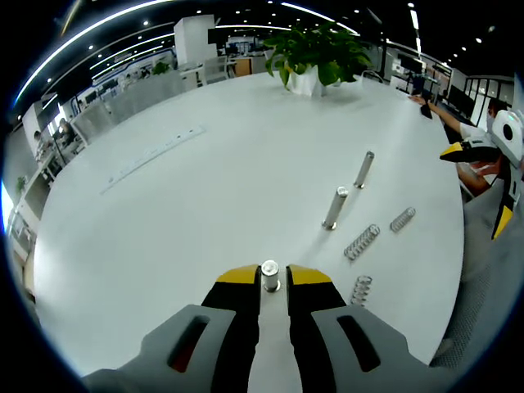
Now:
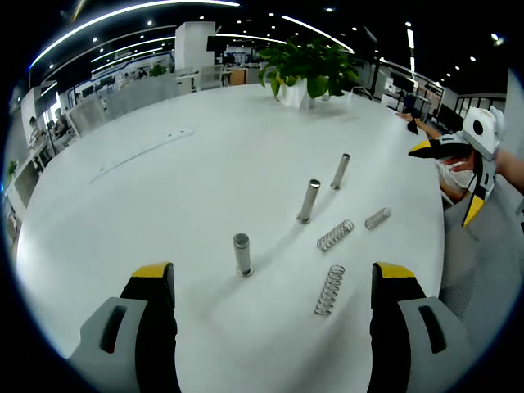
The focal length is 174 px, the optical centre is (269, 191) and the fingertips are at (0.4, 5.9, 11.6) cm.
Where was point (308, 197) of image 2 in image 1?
[334, 205]
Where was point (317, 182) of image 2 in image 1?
[344, 190]
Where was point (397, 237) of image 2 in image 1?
[421, 239]
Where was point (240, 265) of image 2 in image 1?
[267, 282]
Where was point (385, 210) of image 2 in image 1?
[409, 210]
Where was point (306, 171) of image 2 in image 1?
[326, 169]
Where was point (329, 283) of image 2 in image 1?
[356, 295]
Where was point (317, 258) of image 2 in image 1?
[344, 268]
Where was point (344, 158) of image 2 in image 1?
[368, 157]
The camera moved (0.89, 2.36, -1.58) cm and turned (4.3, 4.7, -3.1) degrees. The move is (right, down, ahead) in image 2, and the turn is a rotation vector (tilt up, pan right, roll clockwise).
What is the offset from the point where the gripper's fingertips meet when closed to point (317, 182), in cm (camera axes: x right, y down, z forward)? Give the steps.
Same point in image 1: (344, 190)
Lens distortion: small
With the camera's turn undone = (344, 190) rotated by (-4.3, -4.7, 3.1) degrees = (327, 206)
Parallax in y = 206 − 182 = 24 px
Pixels from centre = 206 − 191 = 15 px
Depth = (focal length × move down − pixels from centre × move ahead) / parallax = (174 × 2.36 − 15 × (-1.58)) / 24 = (410.64 − (-23.7)) / 24 = 434.34 / 24 = 18.1 cm
Right of the camera ≈ 5.2 cm
Down from the camera ≈ -0.9 cm
From the fingertips = (right, down, depth) − fingertips = (5.2, -0.9, 18.1) − (0.4, 5.9, 11.6) = (4.8, -6.8, 6.5) cm
Would closing now pinch that exact spot? no
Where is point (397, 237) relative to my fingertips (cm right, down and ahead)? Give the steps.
Same point in image 1: (421, 239)
Lens distortion: too large to triangulate
Depth ≈ 19.0 cm
Right of the camera ≈ 18.2 cm
Down from the camera ≈ 6.6 cm
From the fingertips = (right, down, depth) − fingertips = (18.2, 6.6, 19.0) − (0.4, 5.9, 11.6) = (17.8, 0.7, 7.4) cm
Would closing now pinch that exact spot? no
